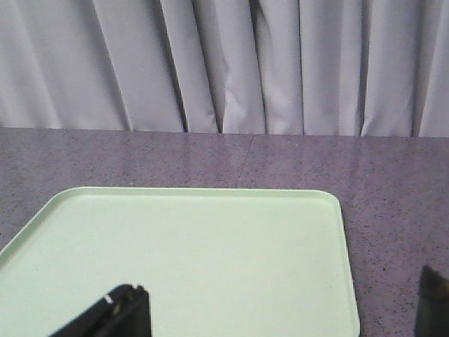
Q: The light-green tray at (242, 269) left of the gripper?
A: Yes
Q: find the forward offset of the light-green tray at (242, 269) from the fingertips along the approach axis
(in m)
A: 0.292
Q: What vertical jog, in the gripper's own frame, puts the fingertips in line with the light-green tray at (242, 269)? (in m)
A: down: 0.158
